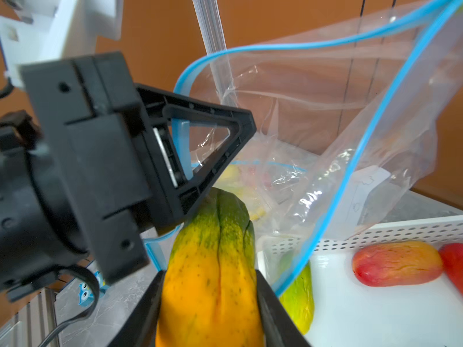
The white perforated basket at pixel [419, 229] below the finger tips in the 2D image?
No.
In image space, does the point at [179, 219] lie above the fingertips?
Yes.
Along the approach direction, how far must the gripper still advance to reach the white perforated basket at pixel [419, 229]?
Roughly 17 cm.
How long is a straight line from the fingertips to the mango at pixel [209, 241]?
Roughly 2 cm.
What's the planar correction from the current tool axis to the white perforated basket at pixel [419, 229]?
Right 32 cm, down 13 cm.
